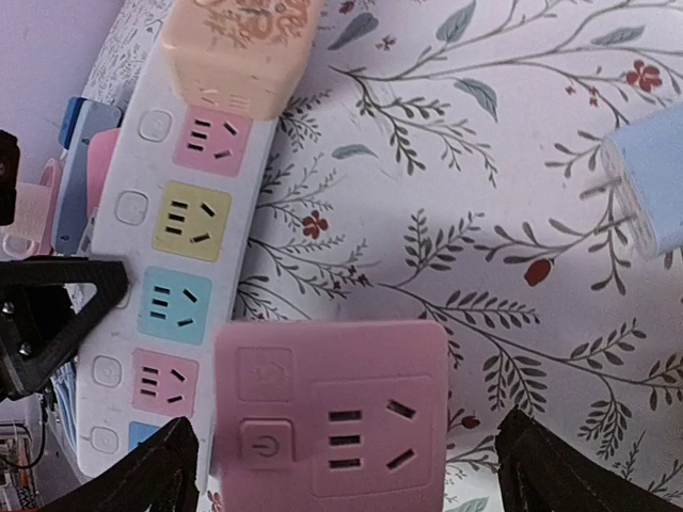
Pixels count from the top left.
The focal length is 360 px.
* **the small light-blue plug at [646, 197] distance to camera:** 7.8 cm
* **the pink cube at [331, 411] vs the spot at pixel [91, 33] farther:** the spot at pixel [91, 33]
* **distance from camera to the spot at pixel [533, 108]:** 12.4 cm
* **the spot at pixel [424, 284] distance to camera:** 13.9 cm
* **range to the spot at pixel [256, 111]:** 15.4 cm
* **depth gap the spot at pixel [489, 51] vs the spot at pixel [519, 497]:** 5.9 cm
* **true distance the small light-blue plug at [646, 197] to the pink cube at [331, 411]:** 10.4 cm
* **lens-to-spot at pixel [475, 404] distance:** 12.1 cm
